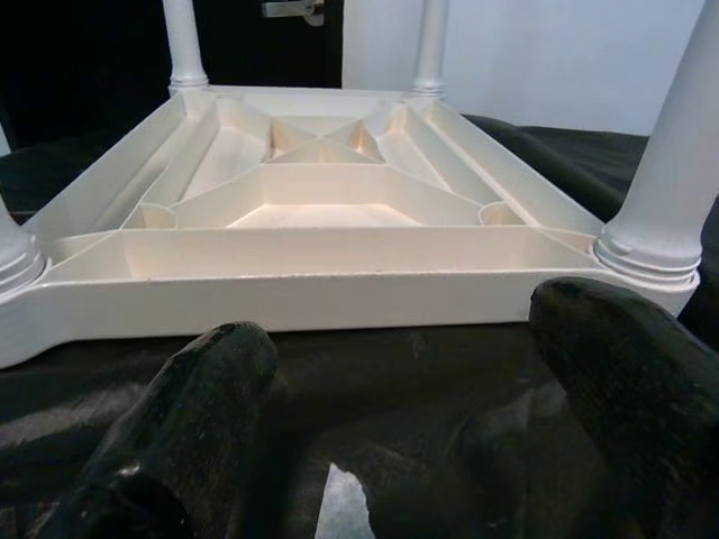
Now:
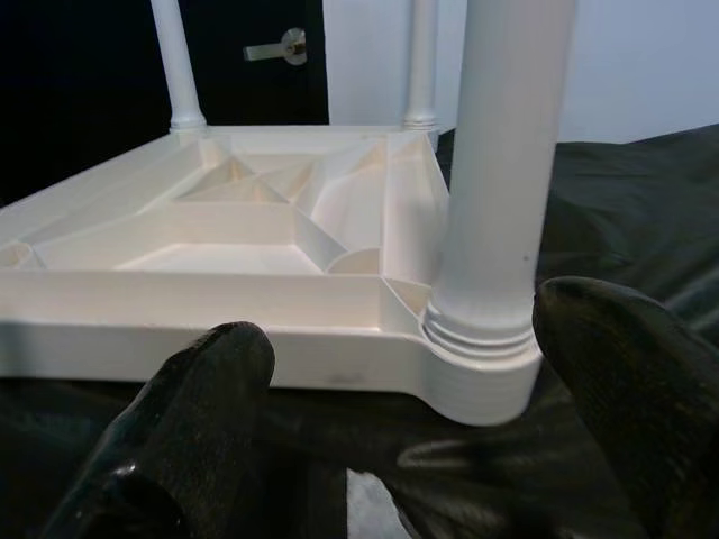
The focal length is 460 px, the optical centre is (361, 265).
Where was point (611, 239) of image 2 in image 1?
hidden
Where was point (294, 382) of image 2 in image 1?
hidden
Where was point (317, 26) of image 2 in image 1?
out of view
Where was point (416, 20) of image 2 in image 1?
out of view
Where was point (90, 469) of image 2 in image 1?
on the gripper
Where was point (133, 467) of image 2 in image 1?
on the gripper
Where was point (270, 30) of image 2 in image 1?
out of view
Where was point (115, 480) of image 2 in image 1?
on the gripper
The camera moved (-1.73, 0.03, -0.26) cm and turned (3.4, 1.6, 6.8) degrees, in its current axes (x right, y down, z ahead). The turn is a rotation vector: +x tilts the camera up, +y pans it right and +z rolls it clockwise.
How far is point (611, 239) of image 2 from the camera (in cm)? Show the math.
Same point in image 1: hidden, so can't triangulate
Depth by eye ≈ 36.2 cm
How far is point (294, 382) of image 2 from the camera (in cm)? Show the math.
Same point in image 1: hidden, so can't triangulate
Depth by eye ≈ 21.3 cm
